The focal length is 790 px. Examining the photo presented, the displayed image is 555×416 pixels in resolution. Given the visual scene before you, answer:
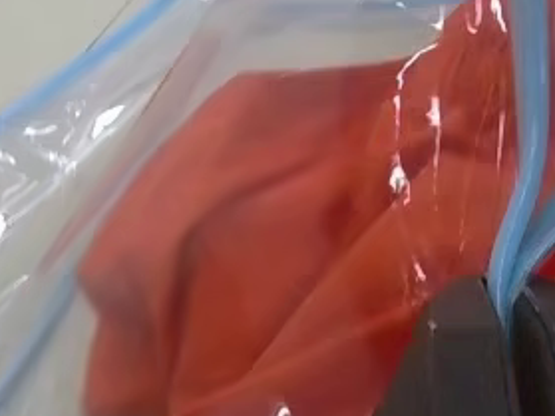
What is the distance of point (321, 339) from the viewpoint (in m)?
0.120

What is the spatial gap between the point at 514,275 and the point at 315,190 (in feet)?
0.231

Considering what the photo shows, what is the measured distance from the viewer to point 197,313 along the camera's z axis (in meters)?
0.168

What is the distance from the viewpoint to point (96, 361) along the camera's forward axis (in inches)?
7.62

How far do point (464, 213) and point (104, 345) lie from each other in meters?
0.110

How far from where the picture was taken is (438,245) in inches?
4.32

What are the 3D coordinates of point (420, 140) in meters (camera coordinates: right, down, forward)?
(0.024, -0.011, 0.131)

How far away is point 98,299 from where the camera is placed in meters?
0.195

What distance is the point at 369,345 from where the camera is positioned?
111 millimetres

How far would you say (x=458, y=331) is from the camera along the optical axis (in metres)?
0.074

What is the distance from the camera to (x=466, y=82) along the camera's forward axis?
0.421ft

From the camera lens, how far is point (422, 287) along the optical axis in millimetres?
107

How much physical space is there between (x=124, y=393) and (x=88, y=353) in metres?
0.021

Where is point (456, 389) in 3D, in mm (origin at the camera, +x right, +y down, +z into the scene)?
(16, 16, 67)

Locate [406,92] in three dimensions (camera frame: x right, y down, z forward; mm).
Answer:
(24, -21, 145)

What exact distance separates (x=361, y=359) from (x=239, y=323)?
1.88 inches
